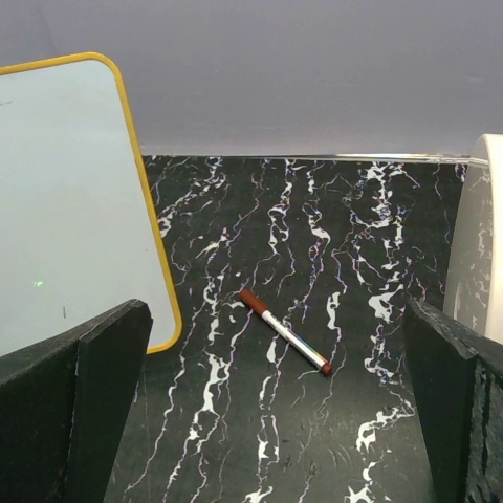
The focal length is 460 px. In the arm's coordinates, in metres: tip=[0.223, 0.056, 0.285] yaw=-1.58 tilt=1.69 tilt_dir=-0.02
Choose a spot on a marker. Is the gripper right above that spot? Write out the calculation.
Marker: pixel (248, 298)
Spot straight below the gripper: below the picture
Gap right in the picture ~ -0.062 m
Gap up in the picture ~ 0.243 m
Picture right, in the arm's axes = (cos(yaw), sin(yaw)) = (cos(-1.58), sin(-1.58)) = (-0.009, -1.000)
Picture up, in the arm's axes = (-sin(yaw), cos(yaw)) = (1.000, -0.009)
Move = gap right * picture right + gap up * picture up = -0.062 * (-0.009, -1.000) + 0.243 * (1.000, -0.009) = (0.244, 0.060) m
Target = tip + move = (0.223, 0.056) + (0.244, 0.060) = (0.467, 0.116) m
Distance to move = sqrt(0.244**2 + 0.060**2) = 0.251 m
Lined up (within 0.02 m)? 0.251 >= 0.02, so no
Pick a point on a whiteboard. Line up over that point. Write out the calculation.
Whiteboard: pixel (7, 243)
Spot straight below the gripper: below the picture
Gap right in the picture ~ -0.256 m
Gap up in the picture ~ 0.207 m
Picture right, in the arm's axes = (cos(yaw), sin(yaw)) = (cos(-1.58), sin(-1.58)) = (-0.009, -1.000)
Picture up, in the arm's axes = (-sin(yaw), cos(yaw)) = (1.000, -0.009)
Move = gap right * picture right + gap up * picture up = -0.256 * (-0.009, -1.000) + 0.207 * (1.000, -0.009) = (0.209, 0.254) m
Target = tip + move = (0.223, 0.056) + (0.209, 0.254) = (0.432, 0.310) m
Distance to move = sqrt(0.209**2 + 0.254**2) = 0.329 m
Already lined up (within 0.02 m)? 0.329 >= 0.02, so no
